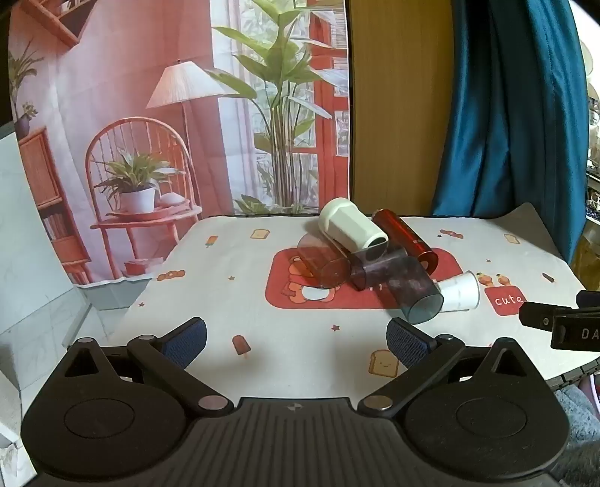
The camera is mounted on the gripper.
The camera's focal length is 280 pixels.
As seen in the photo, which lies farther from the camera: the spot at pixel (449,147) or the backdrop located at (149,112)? the backdrop located at (149,112)
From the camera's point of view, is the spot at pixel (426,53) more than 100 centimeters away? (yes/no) no
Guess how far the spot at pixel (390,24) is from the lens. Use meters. approximately 0.521 meters
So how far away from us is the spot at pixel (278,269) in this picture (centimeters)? approximately 53.3 centimeters
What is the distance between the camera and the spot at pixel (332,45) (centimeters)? approximately 63.7 centimeters
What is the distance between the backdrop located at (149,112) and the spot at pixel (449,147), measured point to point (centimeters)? approximately 83.6 centimeters
